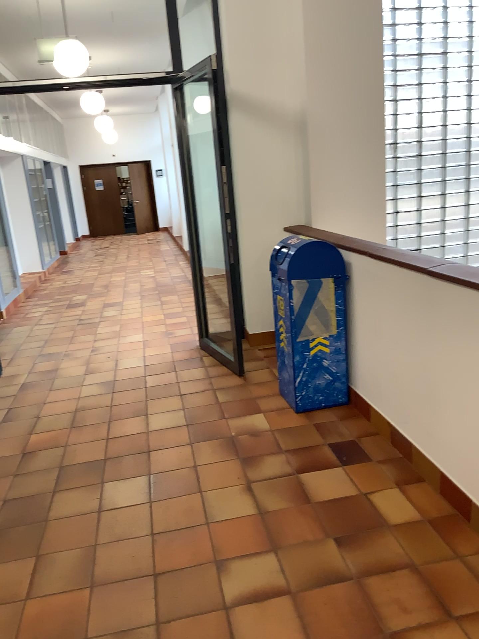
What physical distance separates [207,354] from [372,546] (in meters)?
2.61

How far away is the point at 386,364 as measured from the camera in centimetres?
299

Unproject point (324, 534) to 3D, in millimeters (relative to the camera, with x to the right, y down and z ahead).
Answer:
(364, 938, 2246)

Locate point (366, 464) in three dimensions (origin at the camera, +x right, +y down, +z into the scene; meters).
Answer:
(0.66, 0.78, 2.75)

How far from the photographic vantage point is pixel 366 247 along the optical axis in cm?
306

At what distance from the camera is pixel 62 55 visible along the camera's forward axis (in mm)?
4293

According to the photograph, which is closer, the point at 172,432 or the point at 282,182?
the point at 172,432

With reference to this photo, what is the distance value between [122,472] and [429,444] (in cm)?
160

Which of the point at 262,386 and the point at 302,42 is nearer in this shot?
the point at 262,386

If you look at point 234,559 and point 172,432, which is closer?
point 234,559

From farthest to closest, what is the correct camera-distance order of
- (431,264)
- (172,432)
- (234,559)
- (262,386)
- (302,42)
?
(302,42)
(262,386)
(172,432)
(431,264)
(234,559)

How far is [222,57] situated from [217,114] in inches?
28.1

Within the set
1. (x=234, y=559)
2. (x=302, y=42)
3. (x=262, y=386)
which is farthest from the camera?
(x=302, y=42)

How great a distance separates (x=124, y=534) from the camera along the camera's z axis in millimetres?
2352

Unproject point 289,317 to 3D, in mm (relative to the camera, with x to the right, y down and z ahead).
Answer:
(322, 29, 3354)

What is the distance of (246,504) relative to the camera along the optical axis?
2.51 meters

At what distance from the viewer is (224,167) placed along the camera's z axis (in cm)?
376

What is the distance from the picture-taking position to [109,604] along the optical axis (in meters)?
1.98

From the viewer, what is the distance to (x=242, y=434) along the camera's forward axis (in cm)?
318

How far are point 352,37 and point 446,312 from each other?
2788 mm

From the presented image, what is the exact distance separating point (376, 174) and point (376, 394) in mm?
2072

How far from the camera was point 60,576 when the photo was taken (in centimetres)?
213

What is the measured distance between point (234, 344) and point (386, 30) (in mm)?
2787
